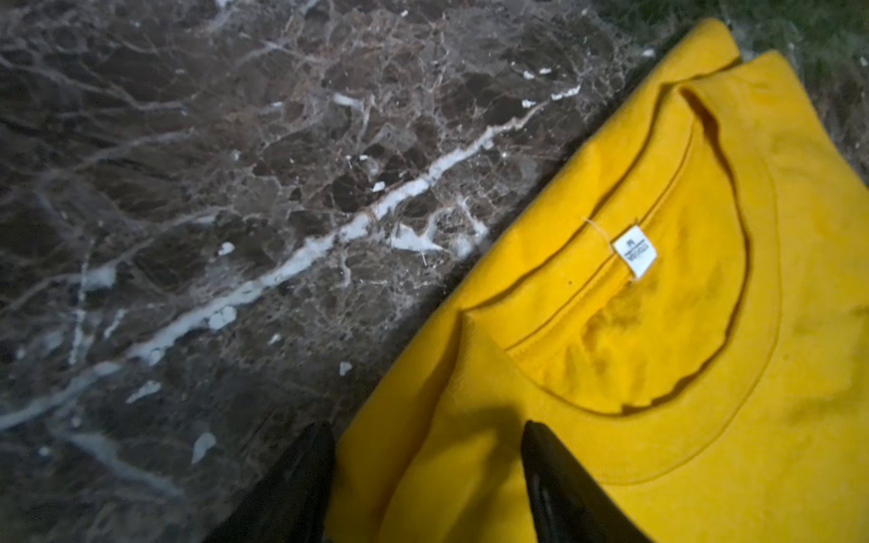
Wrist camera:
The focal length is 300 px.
Query: Approach-axis distance from fingertips to the yellow t-shirt at (692, 374), please.
1: 0.025 m
2: 0.014 m
Result: 1
Query: Give the lateral move that would center the gripper on the yellow t-shirt at (692, 374).
1: 0.103 m to the left
2: 0.103 m to the right
Result: 2
